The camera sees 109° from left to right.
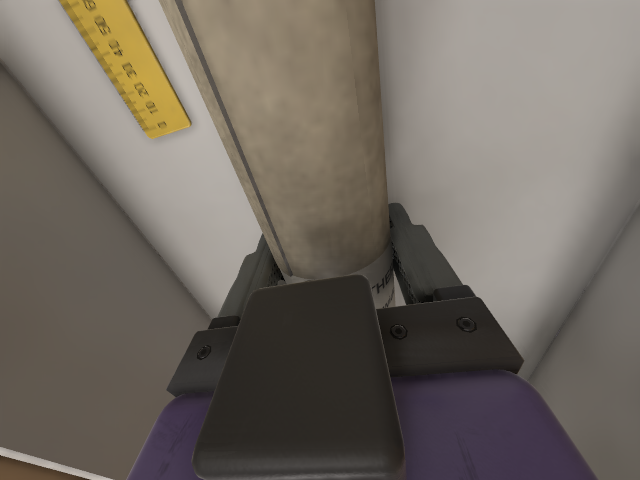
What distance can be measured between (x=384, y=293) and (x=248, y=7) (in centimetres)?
12.4

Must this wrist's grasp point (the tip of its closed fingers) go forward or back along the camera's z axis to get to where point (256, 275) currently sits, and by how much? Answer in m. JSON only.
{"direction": "back", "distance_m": 0.042}

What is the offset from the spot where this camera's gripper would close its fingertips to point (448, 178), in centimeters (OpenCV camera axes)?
(8.6, -4.0, 1.1)

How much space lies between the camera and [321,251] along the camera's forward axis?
0.322ft

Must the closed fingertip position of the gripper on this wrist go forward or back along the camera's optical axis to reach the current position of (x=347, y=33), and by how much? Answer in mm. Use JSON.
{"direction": "back", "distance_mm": 95}

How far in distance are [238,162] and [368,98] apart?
5.1 centimetres

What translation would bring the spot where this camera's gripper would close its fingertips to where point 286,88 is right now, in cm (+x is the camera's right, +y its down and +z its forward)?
(-1.9, -3.8, -9.3)

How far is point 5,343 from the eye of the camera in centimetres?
12.0

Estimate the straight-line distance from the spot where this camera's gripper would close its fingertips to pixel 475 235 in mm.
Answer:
132

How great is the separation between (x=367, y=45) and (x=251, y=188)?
0.198 ft

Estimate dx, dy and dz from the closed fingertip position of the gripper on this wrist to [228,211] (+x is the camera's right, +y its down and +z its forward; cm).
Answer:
(-8.6, -1.8, 3.3)

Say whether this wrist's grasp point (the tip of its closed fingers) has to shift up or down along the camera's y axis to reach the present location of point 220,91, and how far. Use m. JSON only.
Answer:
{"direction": "up", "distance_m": 0.040}

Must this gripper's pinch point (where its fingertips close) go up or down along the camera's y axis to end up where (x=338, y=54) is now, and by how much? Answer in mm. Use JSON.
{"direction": "up", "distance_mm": 47}

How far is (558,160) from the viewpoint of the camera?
159 millimetres

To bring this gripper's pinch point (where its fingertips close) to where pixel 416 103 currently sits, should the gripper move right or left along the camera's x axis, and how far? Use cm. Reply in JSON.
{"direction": "right", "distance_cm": 5.1}

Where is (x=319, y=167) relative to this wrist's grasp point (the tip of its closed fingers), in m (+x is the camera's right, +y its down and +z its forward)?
(-0.009, -0.019, -0.080)

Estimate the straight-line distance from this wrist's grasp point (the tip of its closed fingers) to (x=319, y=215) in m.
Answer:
0.071

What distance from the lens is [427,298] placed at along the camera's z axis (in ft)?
0.276

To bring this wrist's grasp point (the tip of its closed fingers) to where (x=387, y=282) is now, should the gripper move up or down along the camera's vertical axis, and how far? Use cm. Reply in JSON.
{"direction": "down", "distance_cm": 2.9}

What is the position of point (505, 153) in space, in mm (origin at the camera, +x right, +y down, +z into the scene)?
(129, -60, 158)
